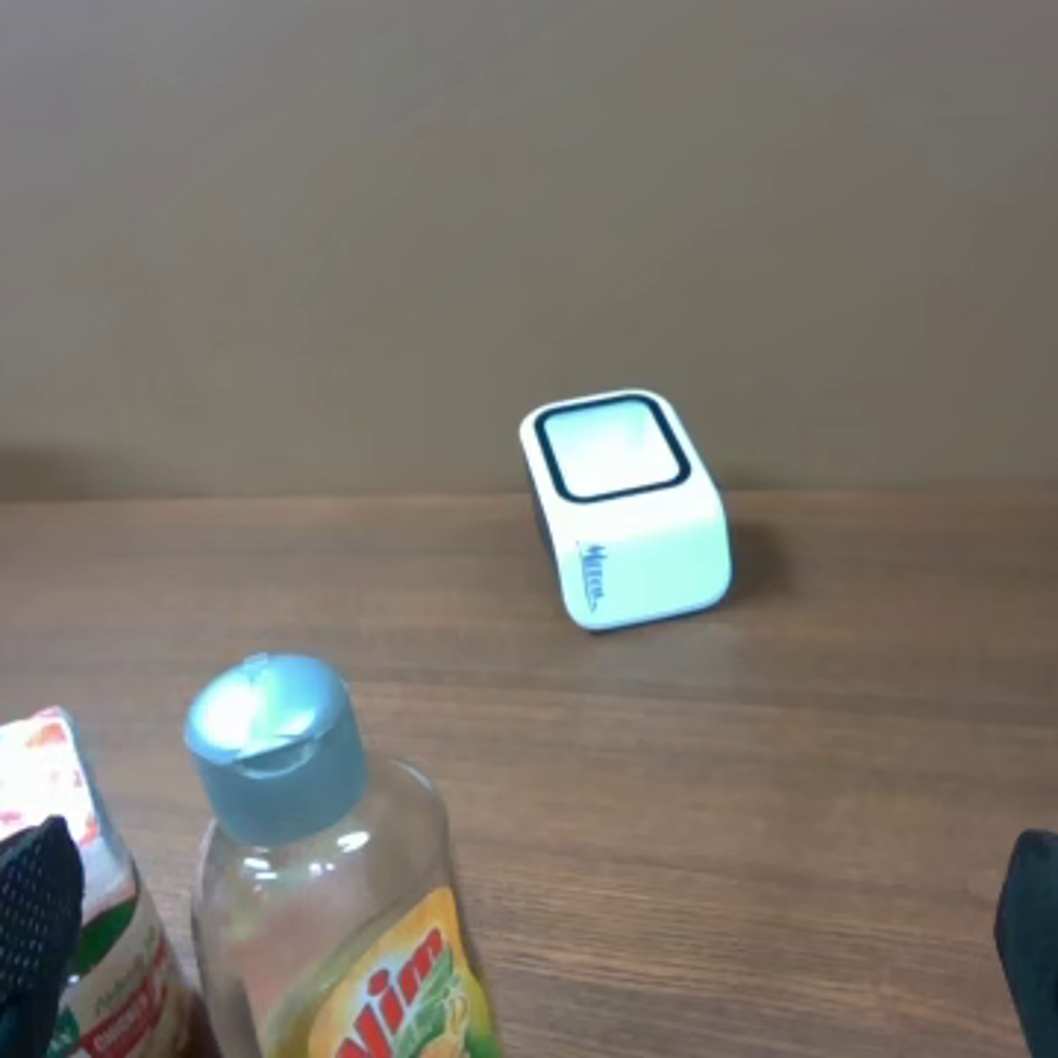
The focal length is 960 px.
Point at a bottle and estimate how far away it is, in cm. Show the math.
Position in the image: (336, 965)
Edge pixels: (196, 898), (448, 839)
Size in pixels = sqrt((448 - 196)^2 + (898 - 839)^2) = 259 px
Real size: about 5.2 cm
Distance from the camera = focal length * real size / size in pixels = 960 * 5.2 / 259 = 19.3 cm
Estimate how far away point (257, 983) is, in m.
0.186
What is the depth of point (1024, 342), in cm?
54.6
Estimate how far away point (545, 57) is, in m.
0.544
